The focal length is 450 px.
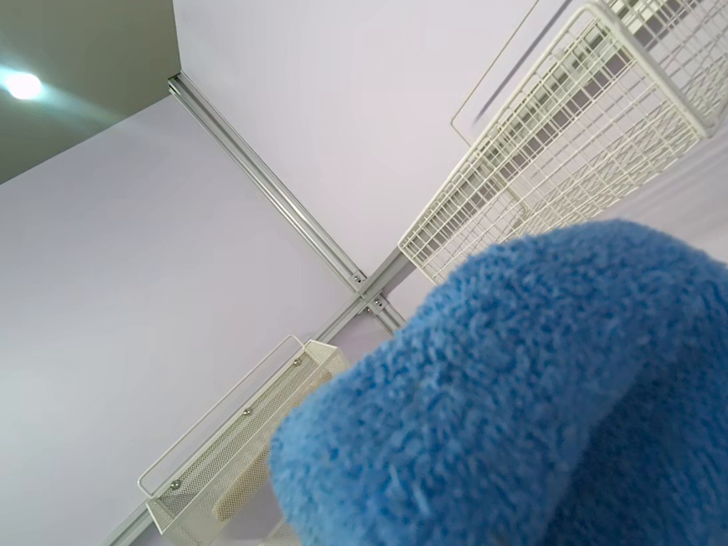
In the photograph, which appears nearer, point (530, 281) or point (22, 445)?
point (530, 281)

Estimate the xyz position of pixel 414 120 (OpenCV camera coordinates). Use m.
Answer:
(0.067, -0.179, 0.569)

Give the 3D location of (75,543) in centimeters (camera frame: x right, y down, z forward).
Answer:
(-41.2, 36.8, 69.0)

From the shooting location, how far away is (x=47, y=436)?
0.727m

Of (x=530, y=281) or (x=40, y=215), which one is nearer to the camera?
(x=530, y=281)

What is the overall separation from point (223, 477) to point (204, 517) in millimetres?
50

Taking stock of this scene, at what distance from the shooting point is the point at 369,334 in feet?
2.997

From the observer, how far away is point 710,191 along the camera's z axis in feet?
1.183

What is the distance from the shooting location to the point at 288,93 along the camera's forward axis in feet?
2.414

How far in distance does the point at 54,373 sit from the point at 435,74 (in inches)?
27.91

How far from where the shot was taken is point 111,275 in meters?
0.827

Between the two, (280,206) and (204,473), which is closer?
(204,473)

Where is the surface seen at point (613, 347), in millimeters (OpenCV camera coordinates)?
(37, 10, 62)

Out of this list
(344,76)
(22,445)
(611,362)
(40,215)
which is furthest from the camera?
(40,215)

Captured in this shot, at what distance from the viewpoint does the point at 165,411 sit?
0.776 m

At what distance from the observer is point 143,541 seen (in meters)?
0.712

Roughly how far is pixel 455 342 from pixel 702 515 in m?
0.052

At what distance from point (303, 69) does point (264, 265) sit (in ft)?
1.188

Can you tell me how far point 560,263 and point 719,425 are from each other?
0.124 feet

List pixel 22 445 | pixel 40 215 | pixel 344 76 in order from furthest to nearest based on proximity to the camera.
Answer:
1. pixel 40 215
2. pixel 22 445
3. pixel 344 76

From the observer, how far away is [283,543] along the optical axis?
0.739 m

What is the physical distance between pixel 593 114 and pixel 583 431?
0.408 meters

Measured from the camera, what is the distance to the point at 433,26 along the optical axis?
0.471 m
